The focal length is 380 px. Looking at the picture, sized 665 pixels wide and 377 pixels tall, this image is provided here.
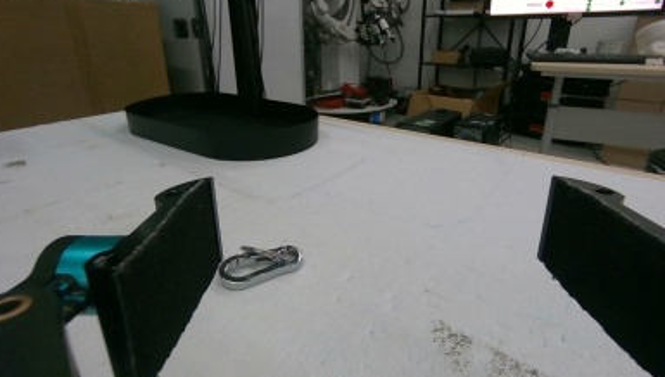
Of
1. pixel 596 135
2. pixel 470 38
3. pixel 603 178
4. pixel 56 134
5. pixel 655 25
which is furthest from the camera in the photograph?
pixel 470 38

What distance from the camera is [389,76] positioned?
3602 mm

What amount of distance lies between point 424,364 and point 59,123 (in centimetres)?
62.2

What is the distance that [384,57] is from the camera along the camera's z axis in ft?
11.695

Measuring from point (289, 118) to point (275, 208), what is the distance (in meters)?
0.250

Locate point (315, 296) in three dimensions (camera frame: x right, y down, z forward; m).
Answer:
(-0.009, 0.057, 0.199)

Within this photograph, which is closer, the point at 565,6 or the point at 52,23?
the point at 565,6

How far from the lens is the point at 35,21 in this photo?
1.555 m

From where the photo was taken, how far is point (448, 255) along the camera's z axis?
23.0 centimetres

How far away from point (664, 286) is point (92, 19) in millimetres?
2135

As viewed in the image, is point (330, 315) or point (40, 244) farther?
point (40, 244)

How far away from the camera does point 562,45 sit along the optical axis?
153.7cm

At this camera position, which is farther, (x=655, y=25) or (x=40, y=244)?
(x=655, y=25)

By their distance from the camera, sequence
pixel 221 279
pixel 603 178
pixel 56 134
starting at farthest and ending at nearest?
1. pixel 56 134
2. pixel 603 178
3. pixel 221 279

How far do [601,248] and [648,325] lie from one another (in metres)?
0.017

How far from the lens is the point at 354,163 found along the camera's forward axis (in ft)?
1.257

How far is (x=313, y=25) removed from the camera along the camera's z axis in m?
2.959

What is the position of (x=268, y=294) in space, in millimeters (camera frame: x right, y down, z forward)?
(-34, 56, 201)

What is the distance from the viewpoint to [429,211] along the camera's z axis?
0.283m

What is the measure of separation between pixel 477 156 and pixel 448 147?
0.040m

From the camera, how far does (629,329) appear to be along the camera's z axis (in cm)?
7.0

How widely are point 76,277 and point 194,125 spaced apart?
19.59 inches

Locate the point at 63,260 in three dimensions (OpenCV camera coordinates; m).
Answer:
(-0.049, 0.013, 0.069)
